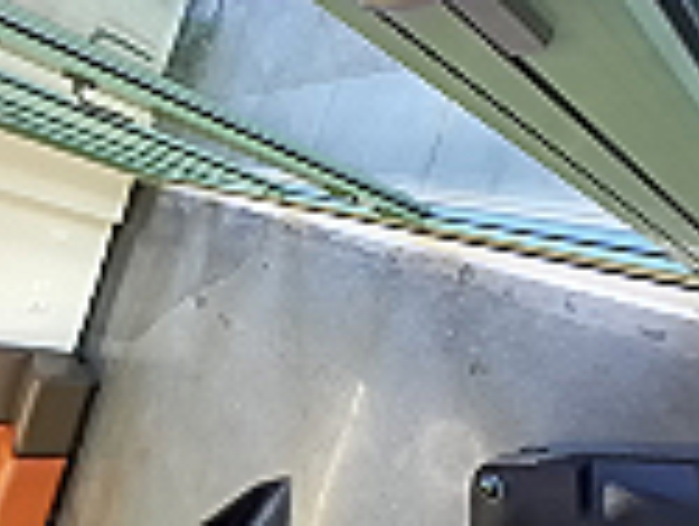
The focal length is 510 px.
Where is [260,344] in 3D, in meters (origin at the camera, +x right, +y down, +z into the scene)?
(-0.409, 0.375, 2.363)

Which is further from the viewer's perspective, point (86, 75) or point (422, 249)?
point (422, 249)

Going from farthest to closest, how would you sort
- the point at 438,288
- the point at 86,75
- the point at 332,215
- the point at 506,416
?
the point at 332,215
the point at 438,288
the point at 506,416
the point at 86,75

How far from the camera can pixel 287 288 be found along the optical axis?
7.575 ft

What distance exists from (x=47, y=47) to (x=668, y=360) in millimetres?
1377

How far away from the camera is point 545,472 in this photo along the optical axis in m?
0.932

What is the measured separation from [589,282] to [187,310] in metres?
2.465

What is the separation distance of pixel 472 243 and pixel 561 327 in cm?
40.3

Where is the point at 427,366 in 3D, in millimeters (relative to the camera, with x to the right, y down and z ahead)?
(245, 323, 1562)

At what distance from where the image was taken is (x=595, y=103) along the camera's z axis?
442 mm

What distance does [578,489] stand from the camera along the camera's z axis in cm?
89.3

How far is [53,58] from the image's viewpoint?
3.202ft

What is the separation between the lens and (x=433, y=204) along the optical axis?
1.494 meters

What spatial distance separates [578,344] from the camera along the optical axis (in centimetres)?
121.2

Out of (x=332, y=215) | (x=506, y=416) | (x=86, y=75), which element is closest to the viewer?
(x=86, y=75)

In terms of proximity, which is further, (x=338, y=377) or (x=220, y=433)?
(x=220, y=433)

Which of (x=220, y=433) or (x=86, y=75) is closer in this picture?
(x=86, y=75)

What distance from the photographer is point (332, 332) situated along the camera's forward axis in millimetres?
1974

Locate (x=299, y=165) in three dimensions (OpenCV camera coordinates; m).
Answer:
(-0.130, -0.257, 1.336)

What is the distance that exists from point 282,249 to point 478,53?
2.066 metres

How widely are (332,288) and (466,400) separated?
2.615 ft

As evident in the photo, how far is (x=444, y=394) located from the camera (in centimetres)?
148.5

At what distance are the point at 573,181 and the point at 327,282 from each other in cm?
149.9
